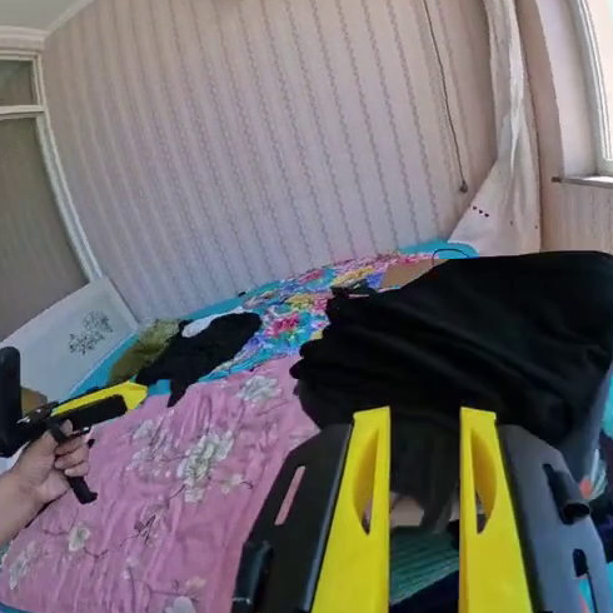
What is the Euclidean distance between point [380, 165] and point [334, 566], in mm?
approx 2005 millimetres
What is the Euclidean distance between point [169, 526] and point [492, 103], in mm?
approx 2208 millimetres
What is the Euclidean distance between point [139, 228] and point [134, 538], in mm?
approx 1912 millimetres
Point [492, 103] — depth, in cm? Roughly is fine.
Looks like 163 centimetres.
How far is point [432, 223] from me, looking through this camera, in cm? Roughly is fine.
The camera is 190 centimetres from point [432, 223].
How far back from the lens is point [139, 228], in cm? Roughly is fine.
215 centimetres.
